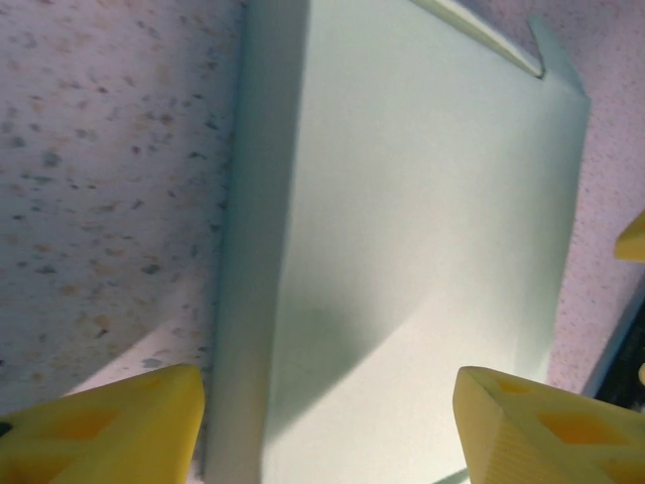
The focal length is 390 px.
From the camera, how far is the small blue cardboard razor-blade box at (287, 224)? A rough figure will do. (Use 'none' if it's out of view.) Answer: none
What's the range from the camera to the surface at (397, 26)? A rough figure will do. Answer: It's roughly 10cm from the lens.
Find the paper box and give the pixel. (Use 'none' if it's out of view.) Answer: (403, 232)
